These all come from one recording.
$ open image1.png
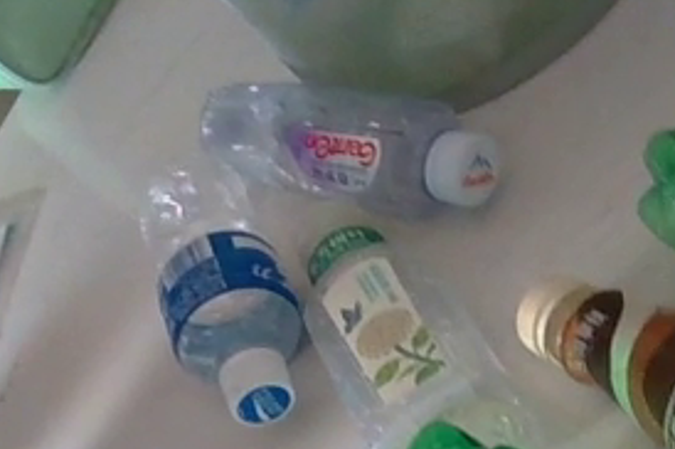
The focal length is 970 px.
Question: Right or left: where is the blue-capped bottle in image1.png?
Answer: left

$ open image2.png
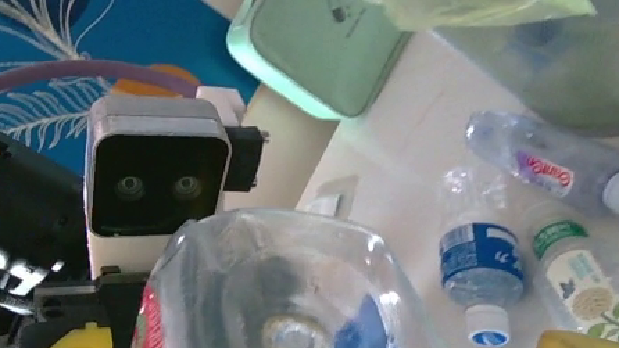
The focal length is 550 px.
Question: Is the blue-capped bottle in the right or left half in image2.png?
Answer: right

